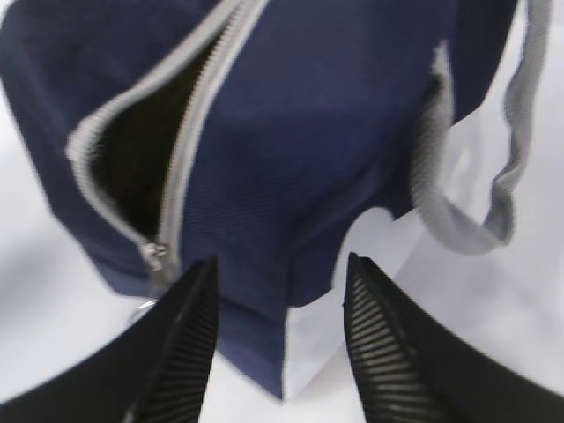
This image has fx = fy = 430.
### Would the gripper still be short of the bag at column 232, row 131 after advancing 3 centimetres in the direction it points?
nope

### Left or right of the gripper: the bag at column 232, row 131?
Left, as far as I can tell.

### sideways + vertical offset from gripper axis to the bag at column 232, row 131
You'd move 1.3 centimetres left and 3.9 centimetres up.

